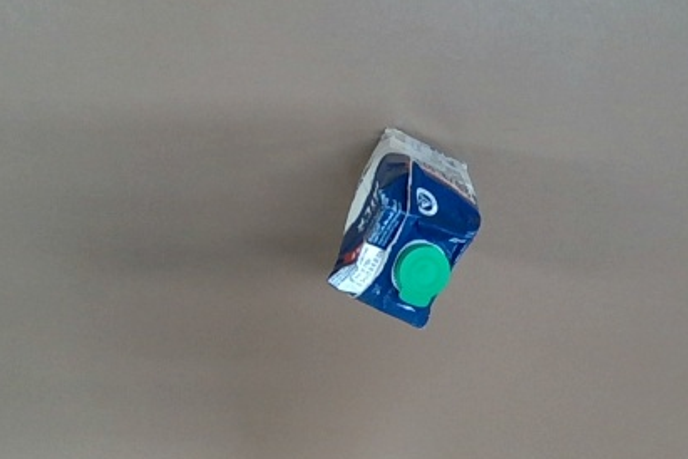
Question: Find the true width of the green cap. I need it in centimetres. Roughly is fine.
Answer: Around 3 cm, I'd say.

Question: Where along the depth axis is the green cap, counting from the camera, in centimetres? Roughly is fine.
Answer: The camera is 37 cm from the green cap.

